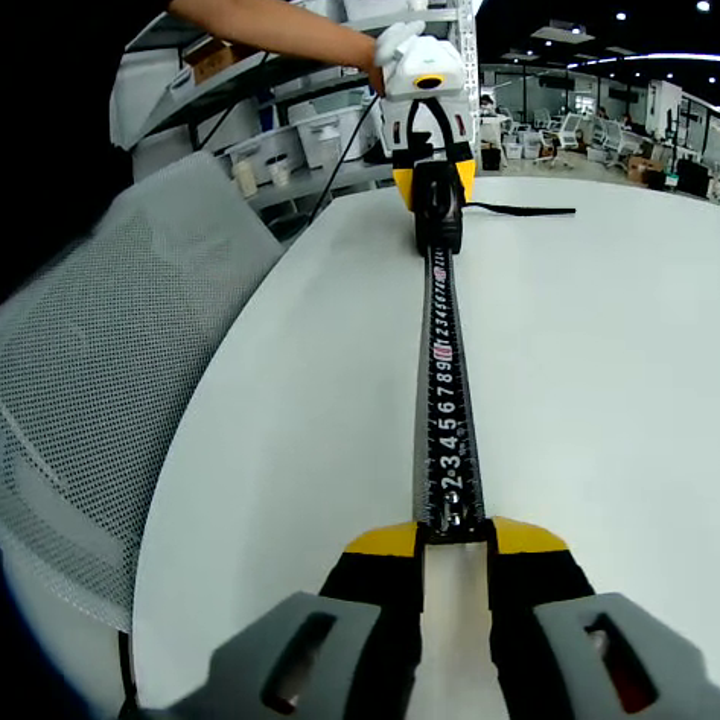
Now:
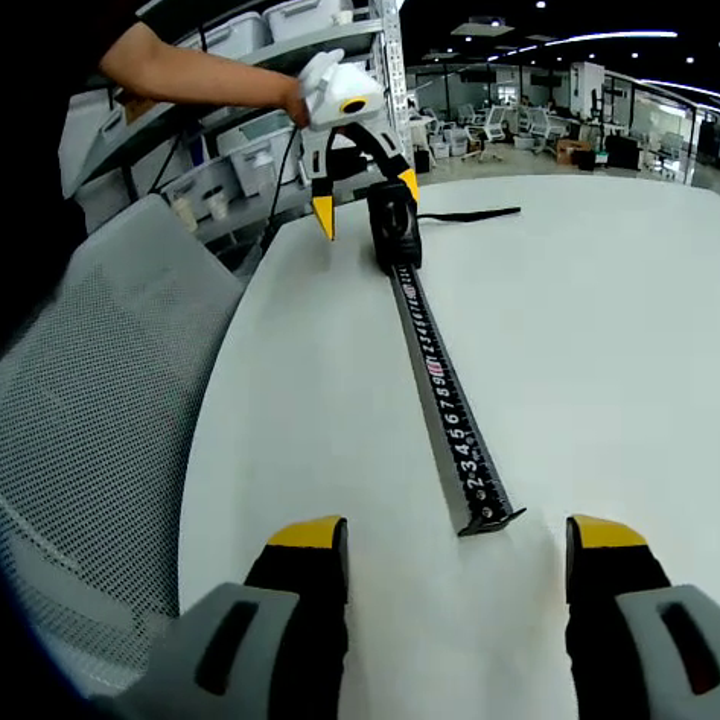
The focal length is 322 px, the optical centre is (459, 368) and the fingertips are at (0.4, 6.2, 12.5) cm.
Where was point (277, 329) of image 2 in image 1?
[304, 297]
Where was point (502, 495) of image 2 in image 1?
[478, 499]
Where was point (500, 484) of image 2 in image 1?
[479, 486]
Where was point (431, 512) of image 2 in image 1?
[395, 503]
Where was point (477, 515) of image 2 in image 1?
[441, 519]
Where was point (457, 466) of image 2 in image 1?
[432, 461]
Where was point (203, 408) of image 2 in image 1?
[212, 361]
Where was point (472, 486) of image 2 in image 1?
[447, 485]
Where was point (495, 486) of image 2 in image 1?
[474, 487]
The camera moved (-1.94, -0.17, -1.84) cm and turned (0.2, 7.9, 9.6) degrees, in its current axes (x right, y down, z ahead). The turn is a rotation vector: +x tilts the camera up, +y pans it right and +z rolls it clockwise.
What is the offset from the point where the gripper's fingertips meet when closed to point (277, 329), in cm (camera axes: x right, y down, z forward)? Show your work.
In image 1: (304, 297)
Lens distortion: too large to triangulate
Depth by eye ≈ 26.5 cm
Right of the camera ≈ -16.9 cm
Down from the camera ≈ -3.7 cm
Offset = (right, down, depth) − fingertips = (-16.9, -3.7, 26.5) − (0.4, 6.2, 12.5) = (-17.3, -9.9, 14.0) cm
Would the fingertips close on that exact spot? no
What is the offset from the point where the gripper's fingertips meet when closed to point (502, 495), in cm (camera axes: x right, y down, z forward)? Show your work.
In image 1: (478, 499)
Lens distortion: small
Corrected for the turn = (478, 499) rotated by (-0.2, -7.9, -9.6) degrees = (455, 499)
Parallax in x = 455 − 502 = -47 px
Pixels from centre = 455 − 459 = -4 px
Depth = (focal length × move right − pixels from centre × move ahead) / parallax = (322 × (-1.94) − (-4) × (-1.84)) / (-47) = (-624.68 − 7.36) / (-47) = -632.04 / (-47) = 13.4 cm
Right of the camera ≈ 1.9 cm
Down from the camera ≈ 5.6 cm
Offset = (right, down, depth) − fingertips = (1.9, 5.6, 13.4) − (0.4, 6.2, 12.5) = (1.5, -0.6, 0.9) cm
Would the fingertips close on that exact spot? maybe
